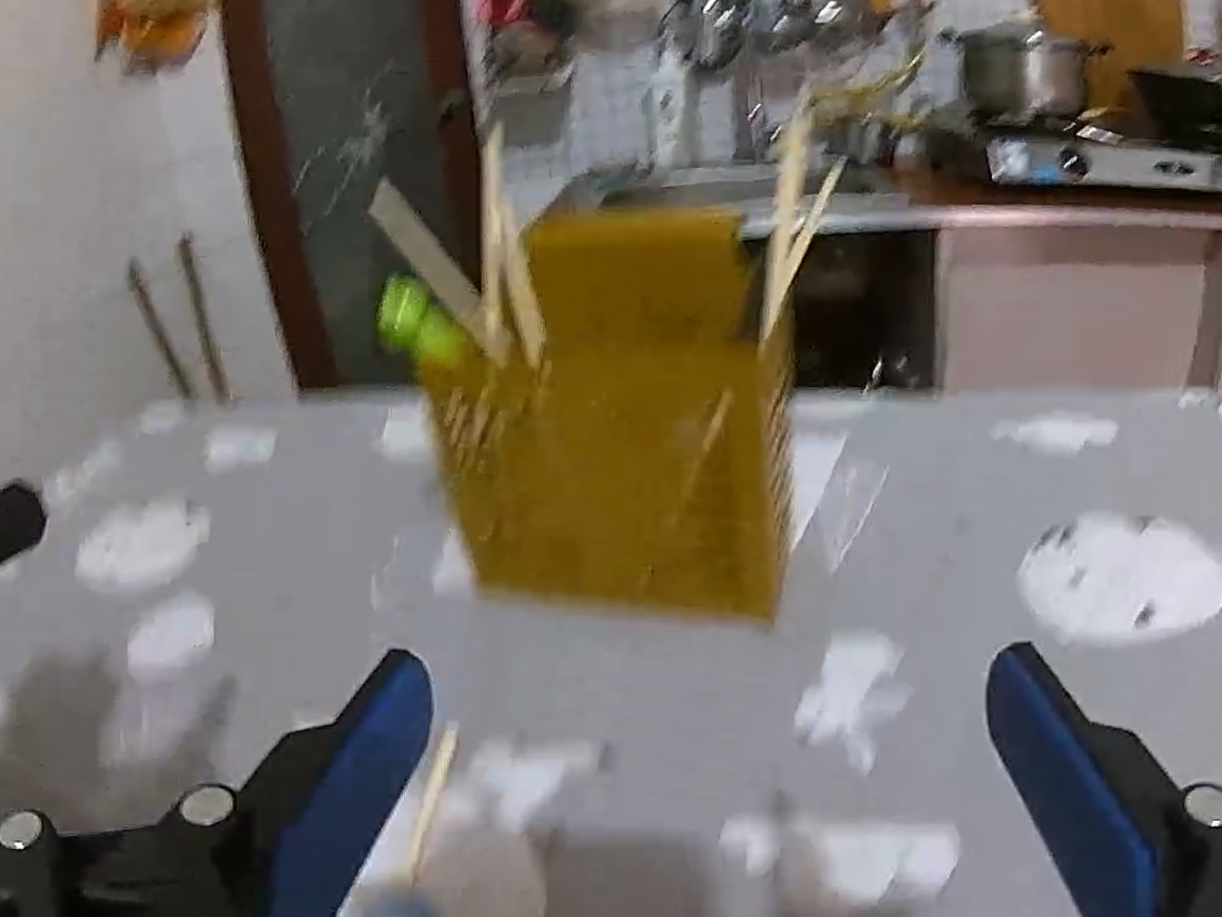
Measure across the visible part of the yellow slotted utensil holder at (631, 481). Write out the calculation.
Actual span ≈ 18.4 cm
Opposite edges: (599, 604), (608, 210)
Span in the image = √((608 - 599)² + (604 - 210)²) = 394 px
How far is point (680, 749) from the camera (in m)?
0.267
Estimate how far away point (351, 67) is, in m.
1.401
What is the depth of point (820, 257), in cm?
112.8
